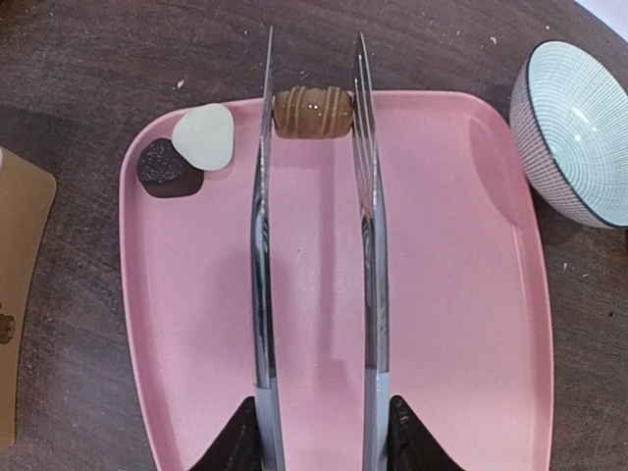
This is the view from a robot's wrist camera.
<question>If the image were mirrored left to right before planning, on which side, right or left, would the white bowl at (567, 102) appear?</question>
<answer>Left</answer>
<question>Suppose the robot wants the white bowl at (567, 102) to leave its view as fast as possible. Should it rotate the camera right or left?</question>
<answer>Left</answer>
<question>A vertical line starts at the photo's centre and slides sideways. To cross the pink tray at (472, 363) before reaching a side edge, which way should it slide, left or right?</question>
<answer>Right</answer>
